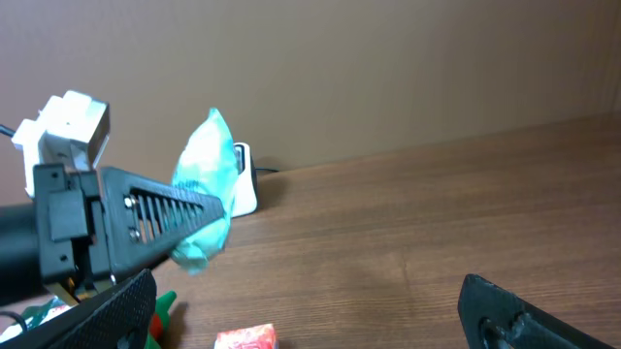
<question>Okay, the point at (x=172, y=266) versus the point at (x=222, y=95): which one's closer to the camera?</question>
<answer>point at (x=172, y=266)</answer>
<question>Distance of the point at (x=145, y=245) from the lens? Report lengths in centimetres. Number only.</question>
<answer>17.7</answer>
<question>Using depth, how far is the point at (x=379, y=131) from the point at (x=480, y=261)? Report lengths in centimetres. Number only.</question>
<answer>33.0</answer>
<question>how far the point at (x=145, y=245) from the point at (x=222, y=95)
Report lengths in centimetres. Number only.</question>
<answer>45.3</answer>
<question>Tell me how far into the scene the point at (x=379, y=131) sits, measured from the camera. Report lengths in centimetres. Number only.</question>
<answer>60.6</answer>
